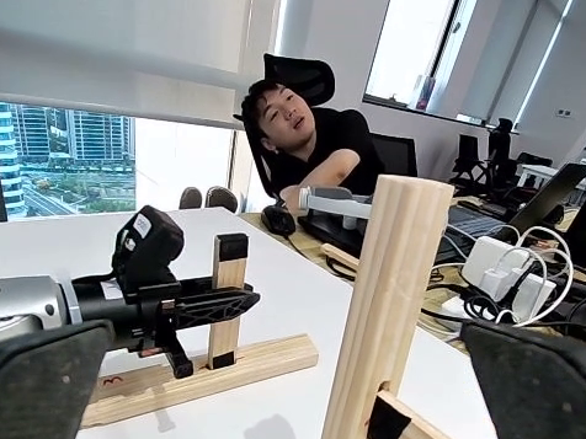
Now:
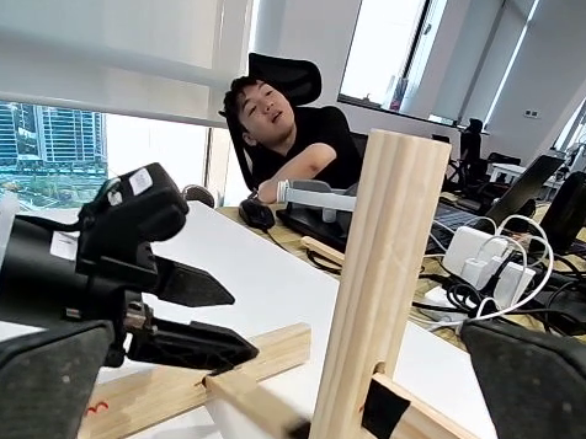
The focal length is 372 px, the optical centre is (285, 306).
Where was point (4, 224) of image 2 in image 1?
moved
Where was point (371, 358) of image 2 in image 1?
[376, 378]
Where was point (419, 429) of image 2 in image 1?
out of view
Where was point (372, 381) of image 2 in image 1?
[377, 398]
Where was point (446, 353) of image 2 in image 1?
[460, 364]
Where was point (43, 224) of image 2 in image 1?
moved
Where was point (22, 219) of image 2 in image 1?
moved
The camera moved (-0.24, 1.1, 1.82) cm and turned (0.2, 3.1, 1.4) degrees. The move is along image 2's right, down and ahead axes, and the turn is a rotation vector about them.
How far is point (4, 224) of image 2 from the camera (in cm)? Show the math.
Match in image 1: it moved, so can't triangulate
Depth by eye: about 16.9 cm
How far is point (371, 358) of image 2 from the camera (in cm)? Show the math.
Match in image 1: (376, 378)
Lens distortion: small
Without the rotation = (376, 378) rotated by (-0.2, -3.1, -1.4) degrees = (357, 377)
Shift in y = 377 - 358 = 19 px
Pixels from centre = 377 - 306 = 71 px
Depth = (focal length * move down - pixels from centre * move ahead) / shift = (372 * 1.1 - 71 * 1.82) / 19 = (409.2 - 129.22) / 19 = 279.98 / 19 = 14.7 cm
